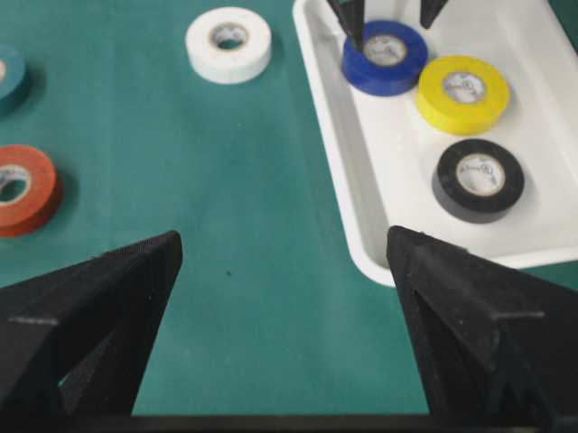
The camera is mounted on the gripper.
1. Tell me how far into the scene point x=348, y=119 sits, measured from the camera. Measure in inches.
The z-distance from the camera to point x=348, y=119 is 19 inches.
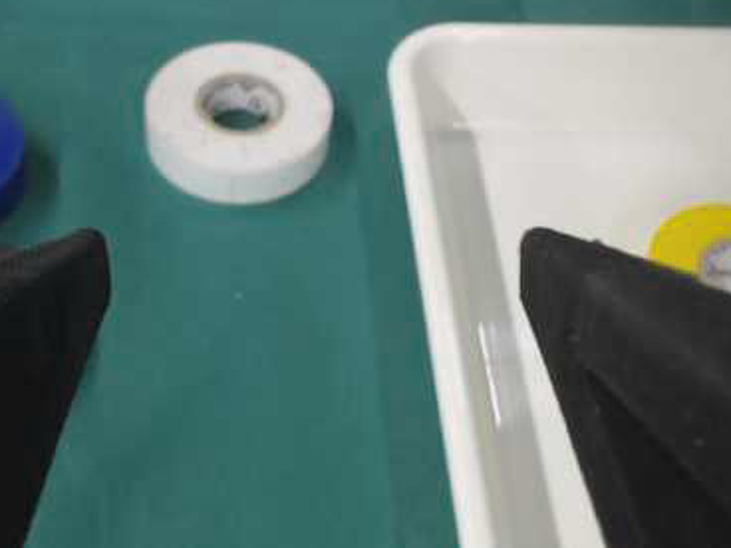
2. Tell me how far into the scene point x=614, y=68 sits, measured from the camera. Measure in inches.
The z-distance from the camera to point x=614, y=68 is 21 inches.
